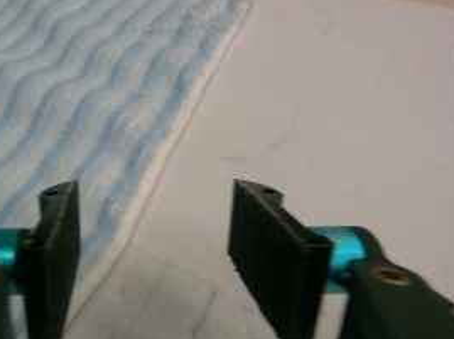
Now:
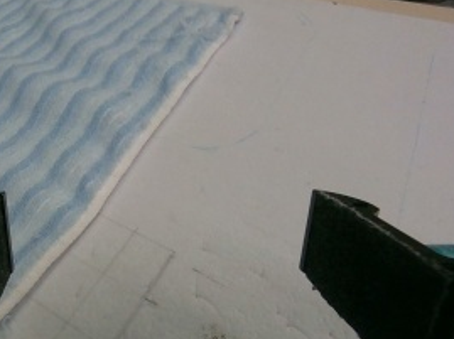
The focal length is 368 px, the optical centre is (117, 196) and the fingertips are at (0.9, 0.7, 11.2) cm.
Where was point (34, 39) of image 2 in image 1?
[22, 30]
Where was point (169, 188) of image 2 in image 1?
[203, 208]
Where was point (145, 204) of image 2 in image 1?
[179, 230]
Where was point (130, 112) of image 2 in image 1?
[147, 117]
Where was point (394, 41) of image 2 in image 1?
[414, 31]
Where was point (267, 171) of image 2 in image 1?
[306, 183]
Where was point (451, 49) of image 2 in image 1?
out of view
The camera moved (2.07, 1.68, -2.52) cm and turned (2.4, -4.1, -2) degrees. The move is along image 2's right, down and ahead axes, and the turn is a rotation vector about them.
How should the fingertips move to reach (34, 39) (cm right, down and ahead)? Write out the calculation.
Same point in image 1: (22, 30)
Lens distortion: small
With the camera's turn undone = (22, 30) rotated by (-2.4, 4.1, 2) degrees = (56, 48)
Disparity in x = 56 - 34 = 22 px
Pixels from centre = 56 - 117 = -61 px
Depth = (focal length * move right - pixels from centre * move ahead) / disparity = (368 * 2.07 - (-61) * (-2.52)) / 22 = (761.76 - 153.72) / 22 = 608.04 / 22 = 27.6 cm
Right of the camera = (x - centre x) * depth / focal length = (34 - 117) * 27.6 / 368 = -6.2 cm
Down from the camera = (y - centre y) * depth / focal length = (39 - 196) * 27.6 / 368 = -11.8 cm
From the fingertips = (right, down, depth) - fingertips = (-6.2, -11.8, 27.6) - (0.9, 0.7, 11.2) = (-7.1, -12.5, 16.4) cm
Between the fingers? no
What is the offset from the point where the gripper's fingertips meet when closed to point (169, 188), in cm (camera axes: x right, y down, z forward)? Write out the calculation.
Same point in image 1: (203, 208)
Lens distortion: small
With the camera's turn undone = (203, 208) rotated by (-2.4, 4.1, 2) degrees = (231, 227)
Disparity in x = 231 - 169 = 62 px
Pixels from centre = 231 - 117 = 114 px
Depth = (focal length * move right - pixels from centre * move ahead) / disparity = (368 * 2.07 - 114 * (-2.52)) / 62 = (761.76 - (-287.28)) / 62 = 1049.04 / 62 = 16.9 cm
Right of the camera = (x - centre x) * depth / focal length = (169 - 117) * 16.9 / 368 = 2.4 cm
Down from the camera = (y - centre y) * depth / focal length = (188 - 196) * 16.9 / 368 = -0.4 cm
From the fingertips = (right, down, depth) - fingertips = (2.4, -0.4, 16.9) - (0.9, 0.7, 11.2) = (1.5, -1.1, 5.7) cm
Between the fingers? no
